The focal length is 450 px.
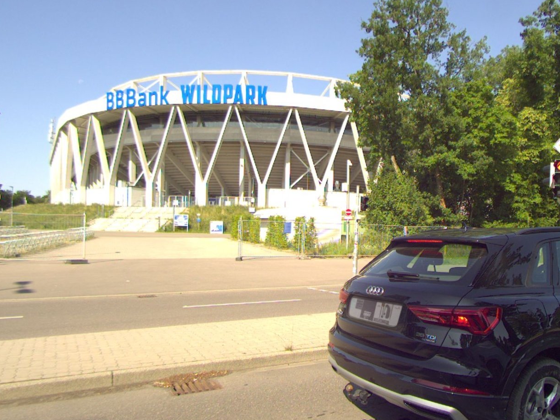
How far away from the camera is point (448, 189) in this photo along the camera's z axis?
34.5 m

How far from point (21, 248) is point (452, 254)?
25.6 meters

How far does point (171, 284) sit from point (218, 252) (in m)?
11.3

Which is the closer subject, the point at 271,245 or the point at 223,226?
the point at 271,245

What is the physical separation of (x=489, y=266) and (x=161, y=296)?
9.70m

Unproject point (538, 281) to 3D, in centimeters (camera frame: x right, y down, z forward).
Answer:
(183, 49, 303)

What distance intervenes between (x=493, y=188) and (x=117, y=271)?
31.9m

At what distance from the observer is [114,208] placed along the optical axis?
241 feet

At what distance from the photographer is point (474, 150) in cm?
3051

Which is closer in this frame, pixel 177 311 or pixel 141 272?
pixel 177 311

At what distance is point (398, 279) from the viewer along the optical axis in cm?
320

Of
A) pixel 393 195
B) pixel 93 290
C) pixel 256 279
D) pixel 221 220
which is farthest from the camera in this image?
pixel 221 220

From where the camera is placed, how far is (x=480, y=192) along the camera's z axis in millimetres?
38243

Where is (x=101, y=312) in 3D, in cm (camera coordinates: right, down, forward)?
(-341, 190, 904)

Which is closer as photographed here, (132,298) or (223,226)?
(132,298)

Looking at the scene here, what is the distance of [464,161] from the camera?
30.2 meters

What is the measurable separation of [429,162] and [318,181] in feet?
158

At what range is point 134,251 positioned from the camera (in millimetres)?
25255

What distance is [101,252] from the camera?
79.1 feet

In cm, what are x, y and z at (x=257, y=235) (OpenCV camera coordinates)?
(-189, 212, 3941)

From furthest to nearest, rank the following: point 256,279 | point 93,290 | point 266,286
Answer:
point 256,279 > point 266,286 > point 93,290

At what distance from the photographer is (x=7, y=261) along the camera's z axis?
62.2 ft

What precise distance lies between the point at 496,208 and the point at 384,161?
10091mm
